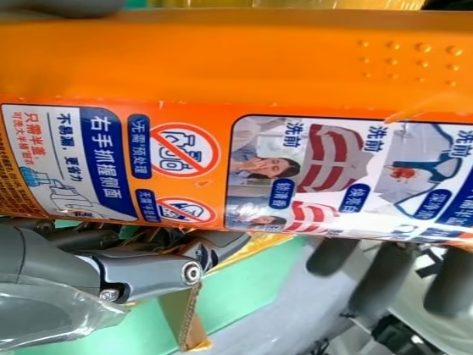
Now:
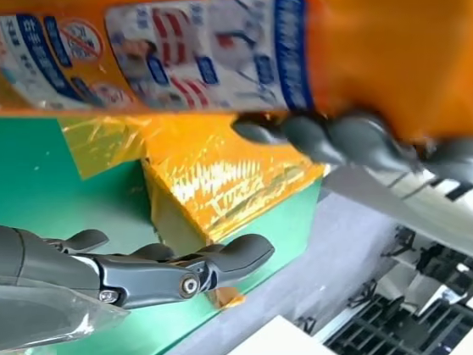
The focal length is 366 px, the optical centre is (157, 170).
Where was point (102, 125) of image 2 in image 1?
hidden
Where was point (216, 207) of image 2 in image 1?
hidden
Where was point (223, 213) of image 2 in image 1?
hidden
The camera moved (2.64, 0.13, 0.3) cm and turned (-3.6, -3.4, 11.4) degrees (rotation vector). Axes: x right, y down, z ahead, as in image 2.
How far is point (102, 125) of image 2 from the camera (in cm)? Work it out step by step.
In image 1: hidden, so can't triangulate
Depth by eye ≈ 33.1 cm
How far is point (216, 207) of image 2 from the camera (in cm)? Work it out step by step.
In image 1: hidden, so can't triangulate
Depth by eye ≈ 48.6 cm
